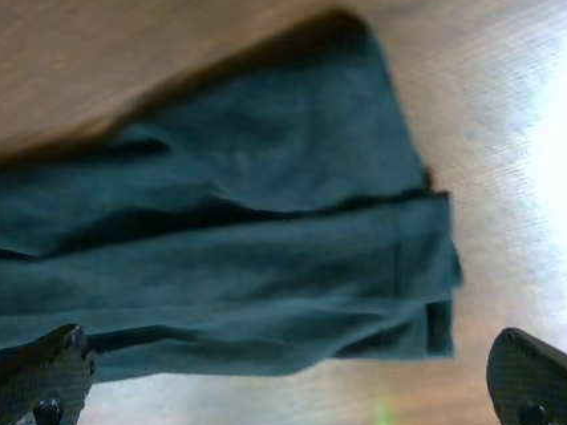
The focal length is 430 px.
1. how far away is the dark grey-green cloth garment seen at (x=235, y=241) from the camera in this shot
0.208 meters.
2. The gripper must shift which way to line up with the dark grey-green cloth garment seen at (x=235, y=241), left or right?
Left.
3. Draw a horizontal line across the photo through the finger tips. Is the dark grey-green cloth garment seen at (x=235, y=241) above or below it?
Above.
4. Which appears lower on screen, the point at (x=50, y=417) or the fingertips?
The point at (x=50, y=417).
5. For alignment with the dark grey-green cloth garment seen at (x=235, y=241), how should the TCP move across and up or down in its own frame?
0.027 meters left / 0.037 meters down.
